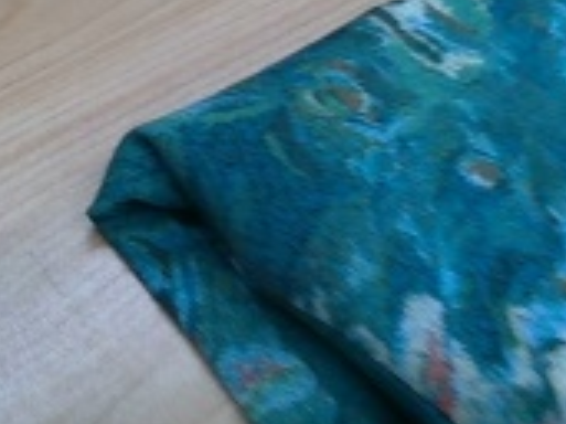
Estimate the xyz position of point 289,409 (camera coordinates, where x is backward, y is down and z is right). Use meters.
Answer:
(-0.124, 0.033, 0.001)

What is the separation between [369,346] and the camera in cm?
11.6

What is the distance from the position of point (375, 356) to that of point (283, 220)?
2.7cm

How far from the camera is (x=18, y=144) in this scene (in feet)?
0.47

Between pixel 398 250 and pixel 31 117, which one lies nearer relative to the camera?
pixel 398 250

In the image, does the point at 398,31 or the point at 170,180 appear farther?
the point at 398,31

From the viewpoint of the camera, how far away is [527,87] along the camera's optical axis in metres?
0.17

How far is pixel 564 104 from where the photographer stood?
6.54 inches

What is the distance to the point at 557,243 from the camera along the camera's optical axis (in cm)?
14.2

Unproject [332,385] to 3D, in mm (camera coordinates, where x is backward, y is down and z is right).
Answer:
(-127, 30, 8)

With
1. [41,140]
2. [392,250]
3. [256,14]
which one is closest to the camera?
[392,250]

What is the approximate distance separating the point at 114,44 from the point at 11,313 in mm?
68

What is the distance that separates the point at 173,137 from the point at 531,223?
71mm

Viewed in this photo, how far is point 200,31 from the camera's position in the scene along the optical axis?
0.17 m

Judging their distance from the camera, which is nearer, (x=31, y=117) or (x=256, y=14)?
(x=31, y=117)

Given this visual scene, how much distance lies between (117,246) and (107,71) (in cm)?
4.6

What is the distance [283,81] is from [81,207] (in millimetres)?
47

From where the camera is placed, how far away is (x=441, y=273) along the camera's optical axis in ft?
0.42

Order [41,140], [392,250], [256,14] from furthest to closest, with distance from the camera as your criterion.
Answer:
[256,14] > [41,140] > [392,250]

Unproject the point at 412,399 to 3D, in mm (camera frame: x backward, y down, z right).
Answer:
(-116, 29, 20)

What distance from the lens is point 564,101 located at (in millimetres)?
166

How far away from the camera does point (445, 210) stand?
0.14 m

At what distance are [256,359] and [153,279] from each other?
0.078 feet
